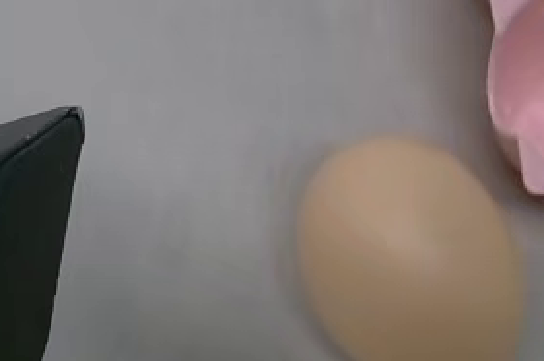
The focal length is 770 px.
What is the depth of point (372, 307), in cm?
14.1
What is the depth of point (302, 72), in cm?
18.4
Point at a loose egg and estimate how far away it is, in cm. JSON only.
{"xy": [408, 264], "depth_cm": 13.8}
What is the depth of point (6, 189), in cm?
7.5
